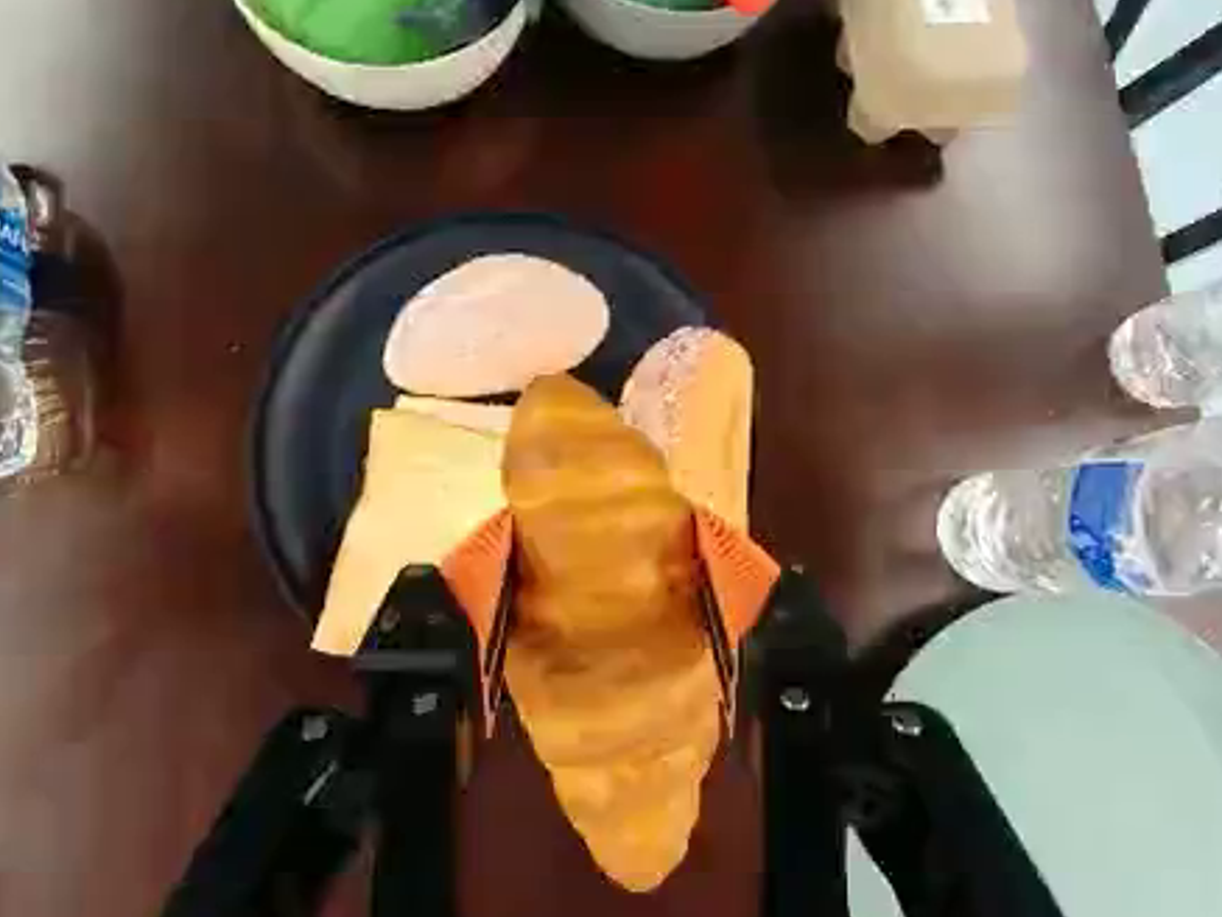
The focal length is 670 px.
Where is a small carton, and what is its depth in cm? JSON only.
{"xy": [932, 15], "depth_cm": 37.8}
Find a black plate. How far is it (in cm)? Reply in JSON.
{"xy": [303, 426], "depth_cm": 33.5}
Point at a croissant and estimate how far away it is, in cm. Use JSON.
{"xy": [619, 677], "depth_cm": 16.9}
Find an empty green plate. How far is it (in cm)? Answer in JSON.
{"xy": [1111, 828], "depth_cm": 33.6}
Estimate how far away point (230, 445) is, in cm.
33.5
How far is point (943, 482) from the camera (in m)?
0.378
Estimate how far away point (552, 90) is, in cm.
41.1
